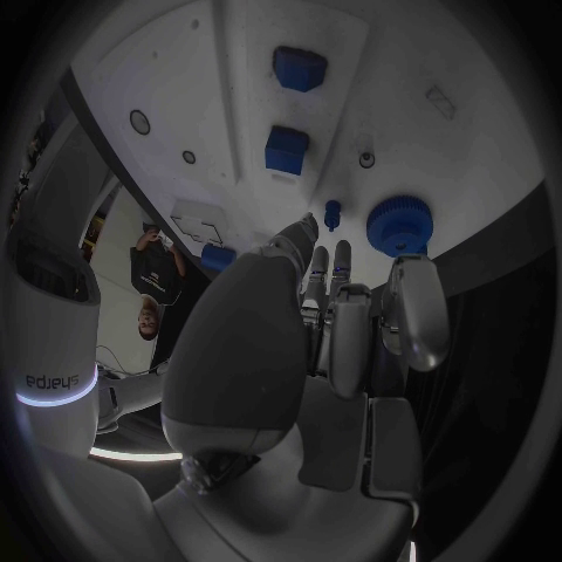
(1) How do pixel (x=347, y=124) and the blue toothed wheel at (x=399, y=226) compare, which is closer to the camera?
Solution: pixel (x=347, y=124)
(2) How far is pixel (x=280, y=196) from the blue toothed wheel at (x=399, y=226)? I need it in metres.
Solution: 0.101 metres
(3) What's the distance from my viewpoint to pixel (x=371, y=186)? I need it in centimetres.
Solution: 10.1 centimetres
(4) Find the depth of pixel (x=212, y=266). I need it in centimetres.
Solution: 26.0 centimetres
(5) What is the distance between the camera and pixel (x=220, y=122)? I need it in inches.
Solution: 3.0 inches
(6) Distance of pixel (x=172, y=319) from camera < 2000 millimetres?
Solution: yes
